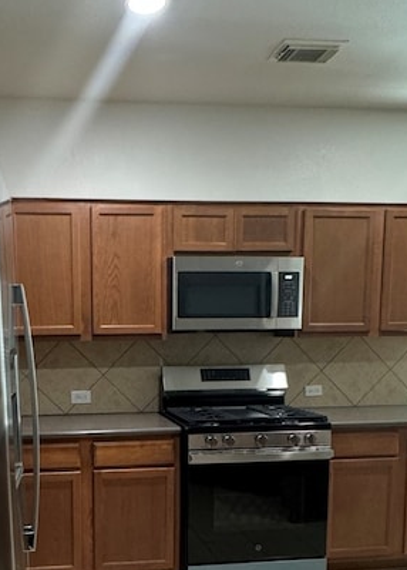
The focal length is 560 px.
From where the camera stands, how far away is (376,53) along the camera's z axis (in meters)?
3.16

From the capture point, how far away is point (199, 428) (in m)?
2.96

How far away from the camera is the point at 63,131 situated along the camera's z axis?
349 cm

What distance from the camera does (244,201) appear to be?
11.6ft

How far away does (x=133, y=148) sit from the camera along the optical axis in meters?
3.60

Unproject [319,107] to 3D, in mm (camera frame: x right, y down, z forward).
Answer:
(705, -1093, 3905)

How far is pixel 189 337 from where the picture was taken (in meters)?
3.61

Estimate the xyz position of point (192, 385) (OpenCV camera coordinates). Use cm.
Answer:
(-8, 65, 352)

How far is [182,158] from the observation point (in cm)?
369

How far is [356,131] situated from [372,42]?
978 millimetres

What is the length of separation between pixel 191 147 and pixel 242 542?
238cm

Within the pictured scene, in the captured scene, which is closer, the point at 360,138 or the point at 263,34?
the point at 263,34

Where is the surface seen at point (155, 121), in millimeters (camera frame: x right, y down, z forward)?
(-320, -983, 3645)

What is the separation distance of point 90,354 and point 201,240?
0.97m

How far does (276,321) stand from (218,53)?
145cm

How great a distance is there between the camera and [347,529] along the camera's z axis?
322 cm

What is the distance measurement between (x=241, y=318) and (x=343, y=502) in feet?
3.95

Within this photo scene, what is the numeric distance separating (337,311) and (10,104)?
2.32m

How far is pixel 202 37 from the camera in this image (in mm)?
2821

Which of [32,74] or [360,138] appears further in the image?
[360,138]

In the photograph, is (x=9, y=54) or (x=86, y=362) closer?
(x=9, y=54)
